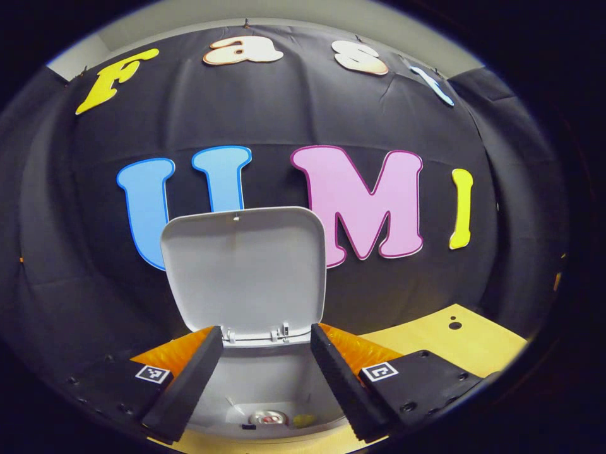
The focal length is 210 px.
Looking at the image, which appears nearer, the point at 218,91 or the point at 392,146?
the point at 218,91

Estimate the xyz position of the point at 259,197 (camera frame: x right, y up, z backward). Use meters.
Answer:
(-0.092, 0.073, -0.419)

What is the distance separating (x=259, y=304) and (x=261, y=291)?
0.024 metres

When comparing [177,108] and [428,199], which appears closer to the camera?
[177,108]

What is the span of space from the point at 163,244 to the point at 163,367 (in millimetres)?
177

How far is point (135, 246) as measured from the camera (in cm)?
35.9

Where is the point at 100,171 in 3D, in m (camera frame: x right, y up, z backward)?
(-0.507, 0.177, -0.300)

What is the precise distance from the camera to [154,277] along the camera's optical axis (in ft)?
1.273

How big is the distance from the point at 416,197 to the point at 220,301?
1.754 ft

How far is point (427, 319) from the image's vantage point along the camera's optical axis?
59.7 centimetres

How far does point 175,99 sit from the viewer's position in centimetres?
33.1

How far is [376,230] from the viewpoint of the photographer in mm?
479

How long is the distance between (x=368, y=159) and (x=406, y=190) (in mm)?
136

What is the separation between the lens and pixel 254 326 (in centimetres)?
23.9

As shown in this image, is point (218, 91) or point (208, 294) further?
point (218, 91)

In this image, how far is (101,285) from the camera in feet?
1.143

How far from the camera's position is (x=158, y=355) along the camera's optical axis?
0.217ft

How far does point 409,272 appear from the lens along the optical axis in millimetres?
525

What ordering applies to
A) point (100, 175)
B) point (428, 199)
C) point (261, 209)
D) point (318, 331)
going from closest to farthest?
point (318, 331)
point (261, 209)
point (100, 175)
point (428, 199)

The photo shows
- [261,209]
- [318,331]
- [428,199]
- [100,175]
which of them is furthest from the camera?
[428,199]

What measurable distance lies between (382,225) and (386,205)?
5.8 cm

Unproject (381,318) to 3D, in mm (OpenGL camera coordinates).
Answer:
(261, -316, -543)
